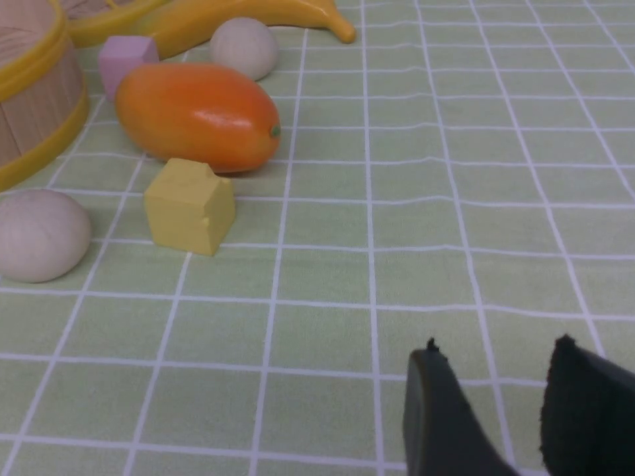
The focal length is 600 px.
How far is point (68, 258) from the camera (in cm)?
30.6
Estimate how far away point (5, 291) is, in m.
0.31
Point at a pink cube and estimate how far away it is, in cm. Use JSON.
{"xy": [127, 51], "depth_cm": 42.2}
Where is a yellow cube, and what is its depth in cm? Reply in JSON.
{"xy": [189, 196], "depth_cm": 30.2}
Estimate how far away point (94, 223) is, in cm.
34.5
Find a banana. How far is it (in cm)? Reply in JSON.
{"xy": [183, 22], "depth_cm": 48.7}
